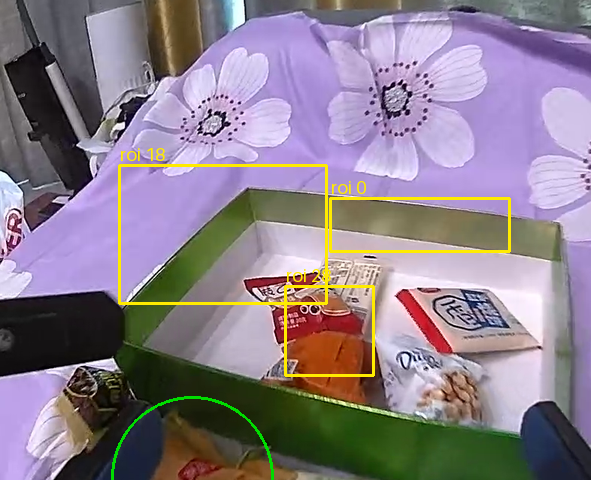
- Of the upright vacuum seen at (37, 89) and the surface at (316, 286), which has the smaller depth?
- The surface at (316, 286) is nearer the lens.
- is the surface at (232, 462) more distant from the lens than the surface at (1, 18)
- nope
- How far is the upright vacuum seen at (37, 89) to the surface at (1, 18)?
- Close to 26.3 inches.
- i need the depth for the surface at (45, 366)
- The depth is 3.8 inches.
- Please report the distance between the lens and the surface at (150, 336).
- 12.0 inches, roughly.
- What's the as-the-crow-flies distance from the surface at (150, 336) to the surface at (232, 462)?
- About 4.2 inches.
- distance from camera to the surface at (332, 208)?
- Roughly 15.1 inches from the viewpoint.
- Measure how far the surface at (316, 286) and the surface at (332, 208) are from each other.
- Straight line: 2.9 inches.
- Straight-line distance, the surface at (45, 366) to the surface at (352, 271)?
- Roughly 11.6 inches.
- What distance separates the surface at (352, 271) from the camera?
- 14.6 inches.
